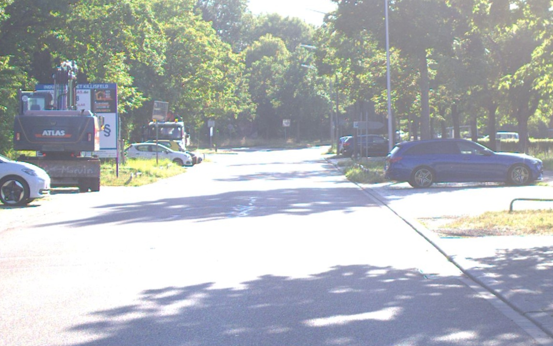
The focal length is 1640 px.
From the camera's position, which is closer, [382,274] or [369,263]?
[382,274]

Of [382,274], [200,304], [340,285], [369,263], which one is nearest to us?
[200,304]

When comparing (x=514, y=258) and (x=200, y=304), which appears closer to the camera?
(x=200, y=304)

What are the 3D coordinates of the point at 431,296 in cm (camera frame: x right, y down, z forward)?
(152, 120, 1604)

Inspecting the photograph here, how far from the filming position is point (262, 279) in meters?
18.0

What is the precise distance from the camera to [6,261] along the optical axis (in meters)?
22.0

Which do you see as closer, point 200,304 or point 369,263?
point 200,304

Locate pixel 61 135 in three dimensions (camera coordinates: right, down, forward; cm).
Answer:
(-660, -116, 5058)

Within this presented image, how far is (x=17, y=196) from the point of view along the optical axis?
3942 cm

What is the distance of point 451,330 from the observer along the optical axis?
13.1 metres

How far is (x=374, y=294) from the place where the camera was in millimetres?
16366

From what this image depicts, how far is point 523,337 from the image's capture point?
12.6m

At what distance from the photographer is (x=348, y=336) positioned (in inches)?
501

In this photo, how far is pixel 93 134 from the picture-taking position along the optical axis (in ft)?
167

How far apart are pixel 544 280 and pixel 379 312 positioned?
3.69 meters

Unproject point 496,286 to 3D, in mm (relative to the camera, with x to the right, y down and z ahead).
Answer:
(2329, 1189, 17396)

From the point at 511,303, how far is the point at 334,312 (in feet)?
6.94

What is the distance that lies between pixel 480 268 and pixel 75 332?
7.70 metres

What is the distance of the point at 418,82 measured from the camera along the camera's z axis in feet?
237

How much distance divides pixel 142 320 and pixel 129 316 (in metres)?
0.52

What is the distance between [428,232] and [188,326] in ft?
45.6

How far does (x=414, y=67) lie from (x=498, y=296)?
57223 mm

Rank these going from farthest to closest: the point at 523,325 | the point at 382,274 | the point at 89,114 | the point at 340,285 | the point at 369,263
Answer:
1. the point at 89,114
2. the point at 369,263
3. the point at 382,274
4. the point at 340,285
5. the point at 523,325
